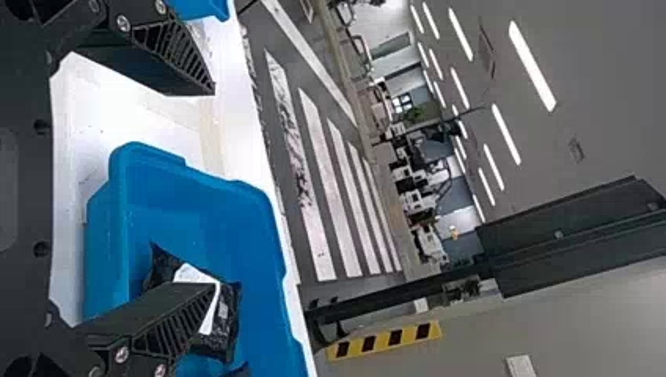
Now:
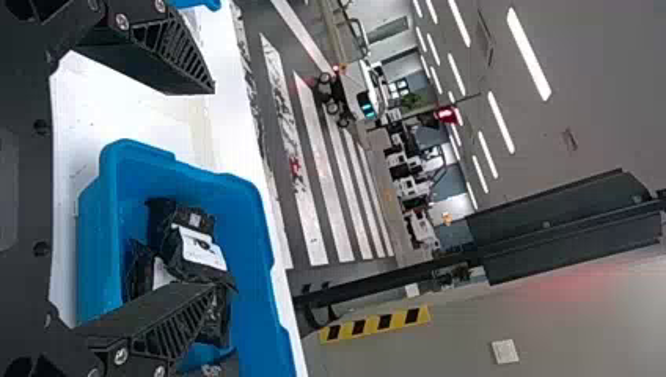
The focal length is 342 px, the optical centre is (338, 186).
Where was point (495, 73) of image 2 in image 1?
[498, 85]
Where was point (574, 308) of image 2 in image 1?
[591, 321]
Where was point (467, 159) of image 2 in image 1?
[472, 172]
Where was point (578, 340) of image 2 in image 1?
[598, 355]
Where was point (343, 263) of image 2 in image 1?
[350, 278]
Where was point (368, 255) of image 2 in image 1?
[375, 269]
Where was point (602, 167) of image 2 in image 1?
[611, 176]
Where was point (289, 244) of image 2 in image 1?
[296, 258]
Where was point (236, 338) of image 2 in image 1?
[246, 354]
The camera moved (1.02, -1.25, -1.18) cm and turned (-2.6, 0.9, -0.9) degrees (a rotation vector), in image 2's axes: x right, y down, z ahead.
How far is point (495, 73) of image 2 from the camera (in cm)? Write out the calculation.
Match in image 1: (498, 85)
Lens distortion: small
Without the rotation = (498, 85) rotated by (2.6, -0.9, 0.9) degrees = (495, 71)
Parallax in y = 71 − 73 = -2 px, too small to triangulate
Depth ≈ 569.5 cm
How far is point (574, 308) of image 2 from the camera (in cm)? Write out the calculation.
Match in image 1: (591, 321)
Lens distortion: small
Without the rotation = (591, 321) rotated by (2.6, -0.9, 0.9) degrees = (577, 306)
Parallax in x = 577 − 574 = 3 px, too small to triangulate
Depth ≈ 198.3 cm
